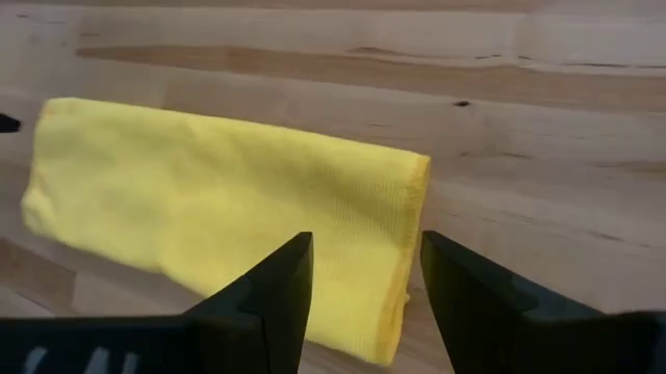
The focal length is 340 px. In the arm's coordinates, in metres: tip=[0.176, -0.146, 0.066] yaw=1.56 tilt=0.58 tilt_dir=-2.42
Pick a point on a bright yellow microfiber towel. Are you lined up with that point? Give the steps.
Bright yellow microfiber towel: at (174, 191)
Going straight down, the gripper lands at: (406, 234)
Gap right in the image ≈ -0.145 m
Gap up in the image ≈ 0.021 m
Image right, in the arm's axes = (cos(yaw), sin(yaw)) = (cos(1.56), sin(1.56)) = (0.011, 1.000)
Image up, in the arm's axes = (-sin(yaw), cos(yaw)) = (-1.000, 0.011)
Move = gap right · image right + gap up · image up = -0.145 · (0.011, 1.000) + 0.021 · (-1.000, 0.011) = (-0.023, -0.145) m
New position = tip + move = (0.176, -0.146) + (-0.023, -0.145) = (0.153, -0.291) m
Distance to move = √((-0.023)² + (-0.145)²) = 0.147 m
Lined up (within 0.02 m)? 0.147 ≥ 0.02, so no
